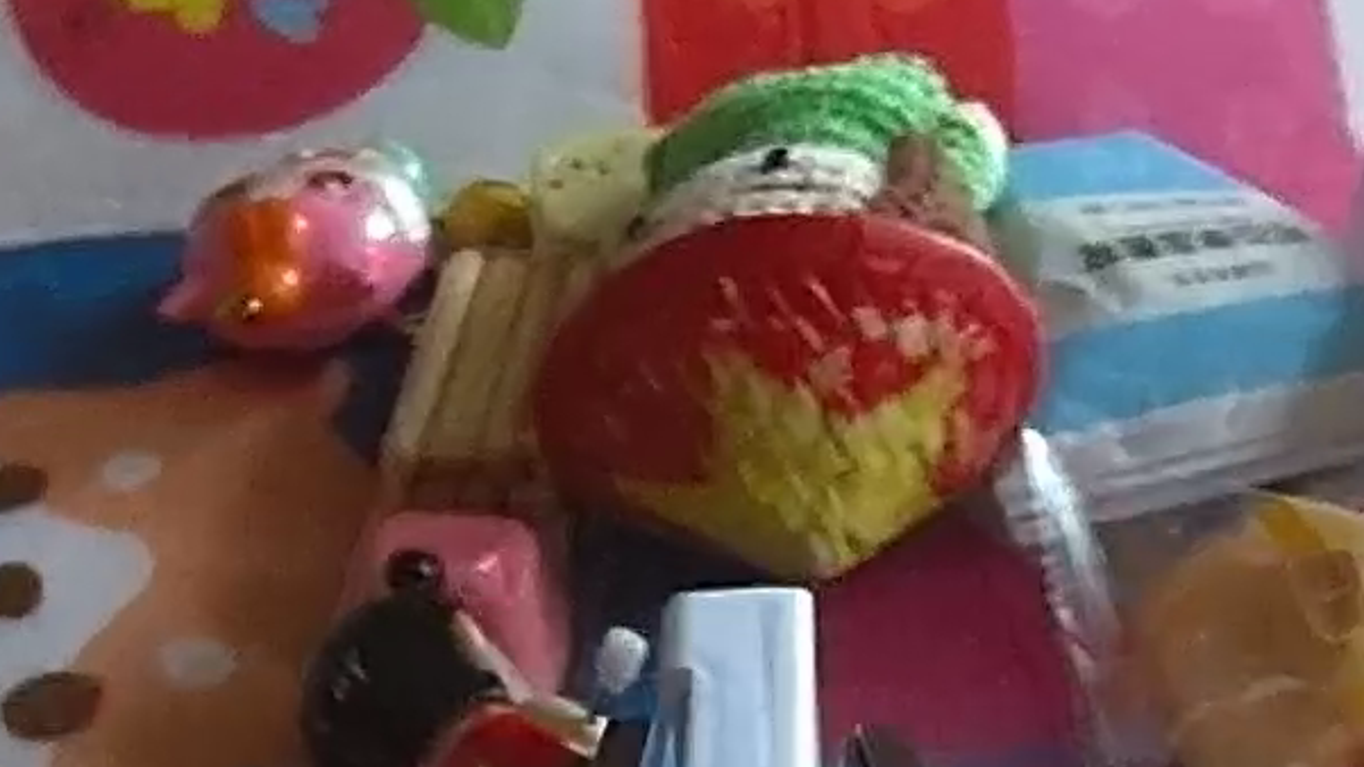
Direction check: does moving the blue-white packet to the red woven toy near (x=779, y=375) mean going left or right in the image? left
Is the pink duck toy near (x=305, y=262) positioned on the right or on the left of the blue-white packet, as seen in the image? left
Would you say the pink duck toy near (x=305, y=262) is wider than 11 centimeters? No.
